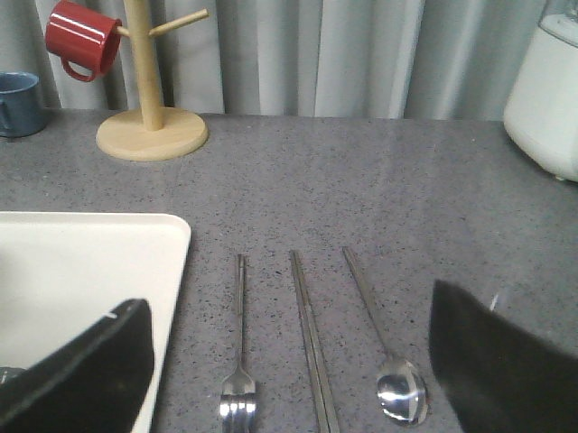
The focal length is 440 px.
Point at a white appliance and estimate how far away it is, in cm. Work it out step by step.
Pixel: (546, 90)
Opposite edges: (540, 18), (540, 166)
Size in the image = 166 - 18 = 148 px
Actual size ≈ 18.4 cm
Distance = focal length · actual size / size in the image = 440 · 18.4 / 148 = 54.7 cm
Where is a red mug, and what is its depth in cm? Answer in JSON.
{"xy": [82, 41], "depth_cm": 52.0}
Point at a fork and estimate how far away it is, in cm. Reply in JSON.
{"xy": [239, 362], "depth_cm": 33.2}
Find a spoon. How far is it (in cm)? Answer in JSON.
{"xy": [388, 362], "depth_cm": 34.4}
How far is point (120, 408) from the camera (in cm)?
9.3
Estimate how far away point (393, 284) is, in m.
0.413
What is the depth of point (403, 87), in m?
0.691
